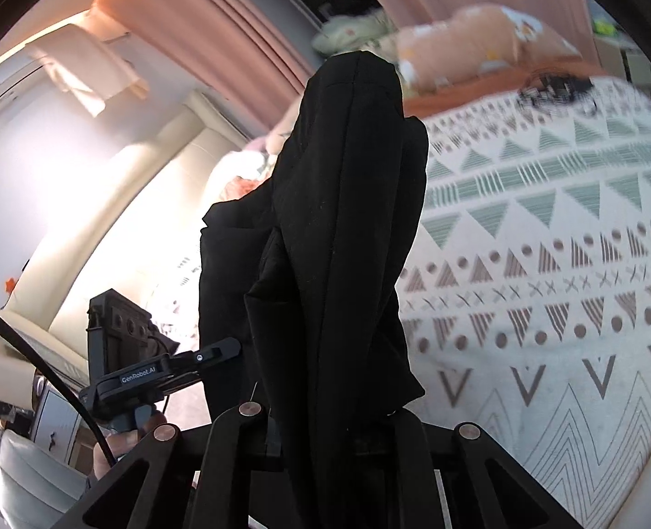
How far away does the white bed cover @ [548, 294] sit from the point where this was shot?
21.7 cm
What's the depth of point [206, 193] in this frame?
134.3 cm
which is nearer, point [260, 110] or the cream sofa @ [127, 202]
the cream sofa @ [127, 202]
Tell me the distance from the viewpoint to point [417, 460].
6.0 cm
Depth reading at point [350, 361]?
6.9 cm
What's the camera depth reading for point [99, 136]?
107.4 cm
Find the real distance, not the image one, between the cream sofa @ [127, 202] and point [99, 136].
49.4 cm
